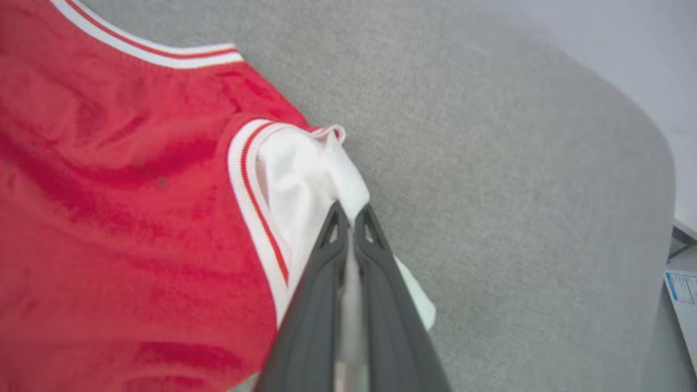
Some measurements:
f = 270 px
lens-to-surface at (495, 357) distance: 0.176 m.
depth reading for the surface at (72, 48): 0.159 m.
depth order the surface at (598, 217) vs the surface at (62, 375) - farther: The surface at (598, 217).
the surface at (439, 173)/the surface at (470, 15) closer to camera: The surface at (439, 173).
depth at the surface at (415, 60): 0.203 m.
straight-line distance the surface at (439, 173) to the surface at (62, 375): 0.250 m.
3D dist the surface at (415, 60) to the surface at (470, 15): 0.081 m.
